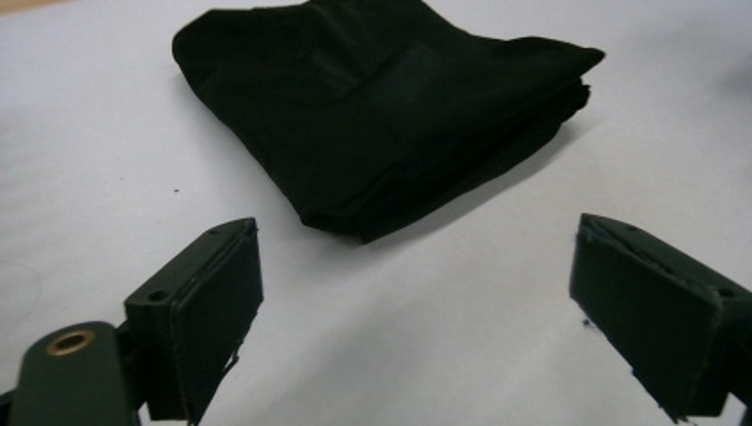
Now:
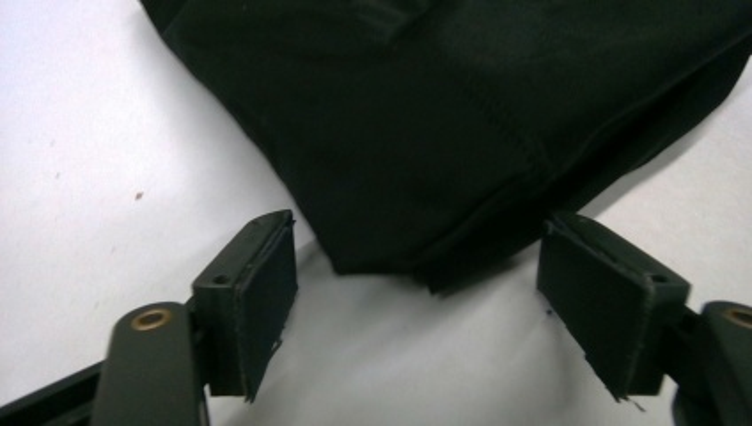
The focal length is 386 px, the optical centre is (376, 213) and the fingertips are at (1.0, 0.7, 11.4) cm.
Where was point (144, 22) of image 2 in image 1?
[181, 82]
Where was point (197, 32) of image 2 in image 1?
[221, 88]
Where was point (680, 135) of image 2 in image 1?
[531, 155]
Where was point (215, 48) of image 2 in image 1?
[234, 98]
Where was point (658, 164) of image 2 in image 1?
[524, 174]
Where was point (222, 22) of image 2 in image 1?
[239, 82]
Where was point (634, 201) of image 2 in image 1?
[504, 196]
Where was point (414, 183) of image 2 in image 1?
[345, 168]
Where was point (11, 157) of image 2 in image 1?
[89, 167]
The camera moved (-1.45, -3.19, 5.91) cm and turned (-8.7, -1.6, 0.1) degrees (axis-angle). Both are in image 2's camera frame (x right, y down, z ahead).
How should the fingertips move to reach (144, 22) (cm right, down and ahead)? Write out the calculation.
Match in image 1: (181, 82)
Lens distortion: small
Corrected for the turn = (181, 82) rotated by (8.7, 1.6, -0.1) degrees = (182, 15)
Parallax in x = 182 − 144 = 38 px
Pixels from centre = 182 − 376 = -194 px
Depth = (focal length × move right − pixels from centre × move ahead) / parallax = (386 × (-1.45) − (-194) × 5.91) / 38 = (-559.7 − (-1146.54)) / 38 = 586.84 / 38 = 15.4 cm
Right of the camera ≈ -9.3 cm
Down from the camera ≈ -7.7 cm
Offset = (right, down, depth) − fingertips = (-9.3, -7.7, 15.4) − (1.0, 0.7, 11.4) = (-10.3, -8.4, 4.0) cm
Would closing now pinch that exact spot? no
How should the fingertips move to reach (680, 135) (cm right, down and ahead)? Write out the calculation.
Match in image 1: (531, 155)
Lens distortion: small
Corrected for the turn = (531, 155) rotated by (8.7, 1.6, -0.1) degrees = (549, 92)
Parallax in x = 549 − 680 = -131 px
Pixels from centre = 549 − 376 = 173 px
Depth = (focal length × move right − pixels from centre × move ahead) / parallax = (386 × (-1.45) − 173 × 5.91) / (-131) = (-559.7 − 1022.43) / (-131) = -1582.13 / (-131) = 12.1 cm
Right of the camera = (x − centre x) × depth / focal length = (680 − 376) × 12.1 / 386 = 9.5 cm
Down from the camera = (y − centre y) × depth / focal length = (135 − 213) × 12.1 / 386 = -2.4 cm
Offset = (right, down, depth) − fingertips = (9.5, -2.4, 12.1) − (1.0, 0.7, 11.4) = (8.5, -3.1, 0.7) cm
Would closing now pinch that exact spot? no
